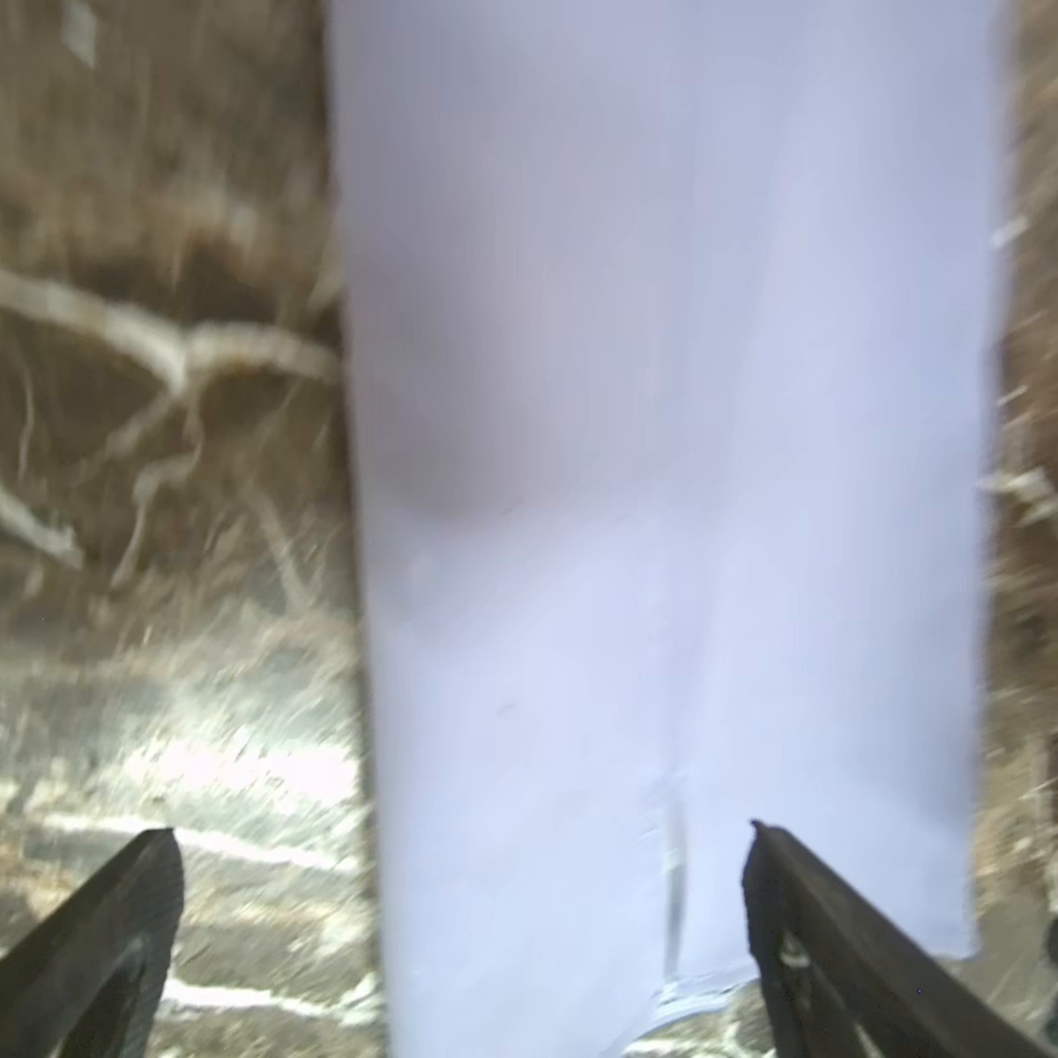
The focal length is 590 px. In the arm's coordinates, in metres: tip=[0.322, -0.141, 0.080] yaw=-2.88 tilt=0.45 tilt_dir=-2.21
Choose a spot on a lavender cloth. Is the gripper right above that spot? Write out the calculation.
Lavender cloth: at (676, 204)
Where the gripper would land: (367, 677)
Error right in the image ≈ 0.090 m
Error up in the image ≈ 0.119 m
Image right, in the arm's axes = (cos(yaw), sin(yaw)) = (cos(-2.88), sin(-2.88)) = (-0.966, -0.259)
Image up, in the arm's axes = (-sin(yaw), cos(yaw)) = (0.259, -0.966)
Move = error right × image right + error up × image up = 0.090 × (-0.966, -0.259) + 0.119 × (0.259, -0.966) = (-0.056, -0.138) m
Target = tip + move = (0.322, -0.141) + (-0.056, -0.138) = (0.266, -0.279) m
Distance to move = √((-0.056)² + (-0.138)²) = 0.149 m
Lined up (within 0.02 m)? 0.149 ≥ 0.02, so no
